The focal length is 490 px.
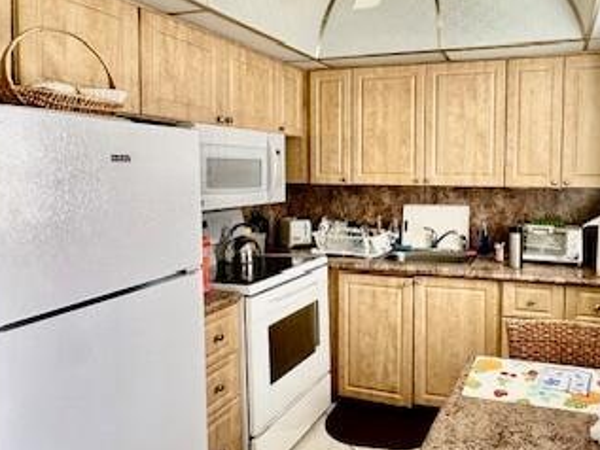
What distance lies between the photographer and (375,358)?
10.4ft

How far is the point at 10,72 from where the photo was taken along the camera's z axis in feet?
6.15

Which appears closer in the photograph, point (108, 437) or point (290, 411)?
point (108, 437)

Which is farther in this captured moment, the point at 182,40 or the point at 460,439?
the point at 182,40

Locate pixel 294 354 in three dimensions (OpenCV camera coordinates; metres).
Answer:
(0.01, 0.71, 2.86)

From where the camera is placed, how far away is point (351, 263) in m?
3.19

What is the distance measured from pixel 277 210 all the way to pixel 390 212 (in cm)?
89

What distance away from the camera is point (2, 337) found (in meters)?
1.40

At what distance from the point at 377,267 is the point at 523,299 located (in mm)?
913

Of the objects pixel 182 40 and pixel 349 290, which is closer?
pixel 182 40

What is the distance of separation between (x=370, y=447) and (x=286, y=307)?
36.7 inches

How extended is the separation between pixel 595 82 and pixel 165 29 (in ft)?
8.00

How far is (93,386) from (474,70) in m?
2.67

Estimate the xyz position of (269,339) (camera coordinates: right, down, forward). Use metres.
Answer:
(-0.11, 0.58, 2.63)

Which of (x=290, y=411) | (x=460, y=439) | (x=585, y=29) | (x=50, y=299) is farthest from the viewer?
(x=290, y=411)

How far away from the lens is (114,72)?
2.26m

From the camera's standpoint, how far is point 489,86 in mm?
2976

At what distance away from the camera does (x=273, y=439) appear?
2684 millimetres

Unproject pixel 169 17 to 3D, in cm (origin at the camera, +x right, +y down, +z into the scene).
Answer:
(-59, -101, 250)

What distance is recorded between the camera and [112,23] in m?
2.25

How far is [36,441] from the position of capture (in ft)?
4.87

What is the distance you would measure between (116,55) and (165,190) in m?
0.79

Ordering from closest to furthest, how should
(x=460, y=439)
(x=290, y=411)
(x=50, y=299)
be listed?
1. (x=460, y=439)
2. (x=50, y=299)
3. (x=290, y=411)
